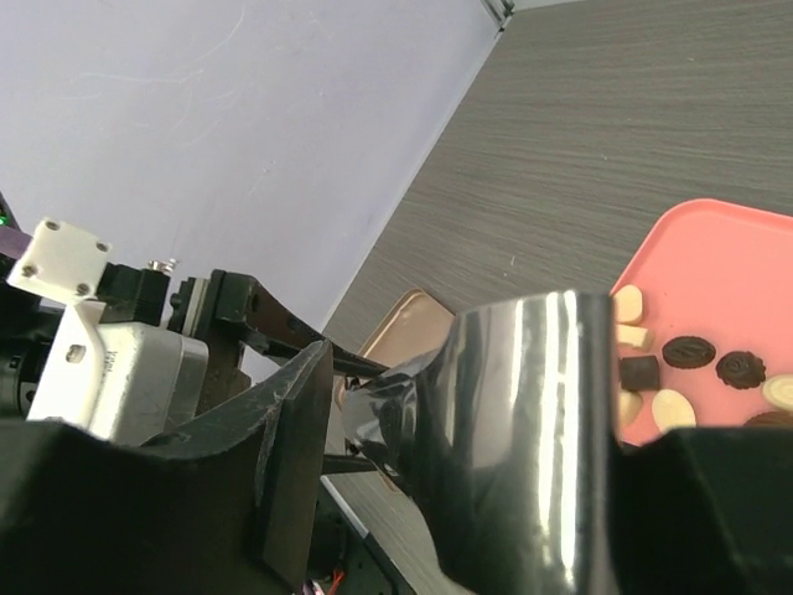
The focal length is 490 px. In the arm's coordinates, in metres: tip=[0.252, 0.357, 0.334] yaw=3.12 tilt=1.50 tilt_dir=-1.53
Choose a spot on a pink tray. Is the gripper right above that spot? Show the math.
Pink tray: at (711, 267)
Going straight down, the gripper lands at: (675, 510)
Gap right in the picture ≈ 0.083 m
Gap up in the picture ≈ 0.176 m
Picture right, in the arm's axes = (cos(yaw), sin(yaw)) = (cos(3.12), sin(3.12)) = (-1.000, 0.022)
Picture up, in the arm's axes = (-sin(yaw), cos(yaw)) = (-0.022, -1.000)
Move = gap right × picture right + gap up × picture up = 0.083 × (-1.000, 0.022) + 0.176 × (-0.022, -1.000) = (-0.087, -0.174) m
Target = tip + move = (0.252, 0.357) + (-0.087, -0.174) = (0.165, 0.183) m
Length of the move = √((-0.087)² + (-0.174)²) = 0.195 m
Lined up (within 0.02 m)? 0.195 ≥ 0.02, so no
